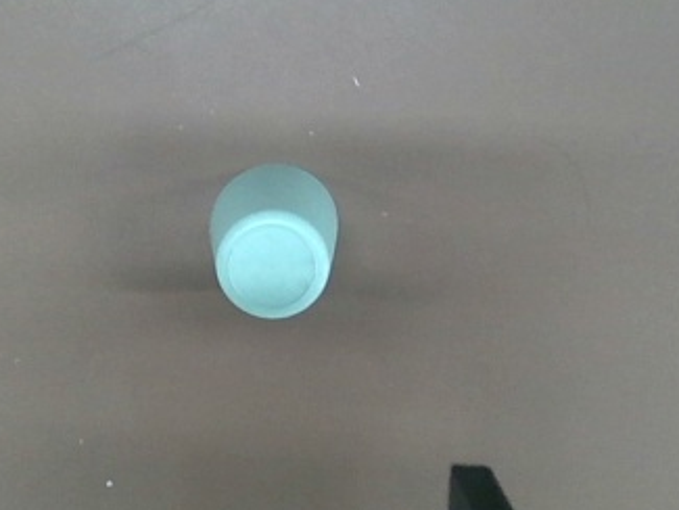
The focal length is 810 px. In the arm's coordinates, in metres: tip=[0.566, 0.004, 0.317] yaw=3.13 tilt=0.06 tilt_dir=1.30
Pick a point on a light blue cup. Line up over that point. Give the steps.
Light blue cup: at (274, 216)
Spot straight below the gripper: (253, 226)
Error right in the image ~ 0.010 m
Error up in the image ~ 0.005 m
Image right, in the arm's axes = (cos(yaw), sin(yaw)) = (cos(3.13), sin(3.13)) = (-1.000, 0.012)
Image up, in the arm's axes = (-sin(yaw), cos(yaw)) = (-0.012, -1.000)
Move = error right * image right + error up * image up = 0.010 * (-1.000, 0.012) + 0.005 * (-0.012, -1.000) = (-0.010, -0.005) m
New position = tip + move = (0.566, 0.004) + (-0.010, -0.005) = (0.556, -0.001) m
Distance to move = sqrt((-0.010)**2 + (-0.005)**2) = 0.011 m
Lined up already (within 0.02 m)? 0.011 < 0.02, so yes
